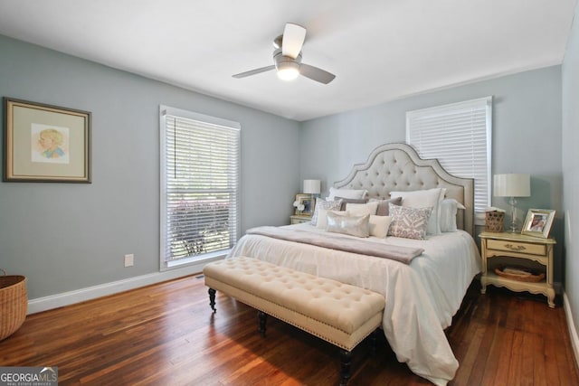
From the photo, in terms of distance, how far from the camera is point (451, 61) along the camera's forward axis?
279 centimetres

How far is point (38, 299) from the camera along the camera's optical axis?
8.33 feet

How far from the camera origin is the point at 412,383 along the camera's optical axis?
5.37ft

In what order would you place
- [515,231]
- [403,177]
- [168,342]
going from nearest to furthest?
[168,342] < [515,231] < [403,177]

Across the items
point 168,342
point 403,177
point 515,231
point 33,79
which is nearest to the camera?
point 168,342

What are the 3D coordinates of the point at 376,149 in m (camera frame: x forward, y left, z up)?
(4.09, -1.31, 0.65)

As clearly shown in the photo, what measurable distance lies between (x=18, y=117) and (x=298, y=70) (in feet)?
8.24

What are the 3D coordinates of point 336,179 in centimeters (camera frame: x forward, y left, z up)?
(472, -81, 24)

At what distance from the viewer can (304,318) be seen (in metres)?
1.77

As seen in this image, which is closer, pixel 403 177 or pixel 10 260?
pixel 10 260

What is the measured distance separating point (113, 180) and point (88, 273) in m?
1.00

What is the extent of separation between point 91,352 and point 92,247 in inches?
49.2

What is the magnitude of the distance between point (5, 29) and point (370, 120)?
13.6 feet

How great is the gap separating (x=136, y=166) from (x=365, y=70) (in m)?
2.82

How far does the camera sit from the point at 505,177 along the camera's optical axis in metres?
2.88

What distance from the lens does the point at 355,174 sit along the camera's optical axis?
14.1ft

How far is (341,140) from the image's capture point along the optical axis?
4641 millimetres

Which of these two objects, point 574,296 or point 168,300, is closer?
point 574,296

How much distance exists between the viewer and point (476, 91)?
3.33 m

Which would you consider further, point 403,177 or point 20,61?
point 403,177

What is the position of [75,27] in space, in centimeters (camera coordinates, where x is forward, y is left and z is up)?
(221, 174, 135)

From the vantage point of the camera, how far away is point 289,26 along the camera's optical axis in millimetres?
1922

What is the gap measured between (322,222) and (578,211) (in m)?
2.19
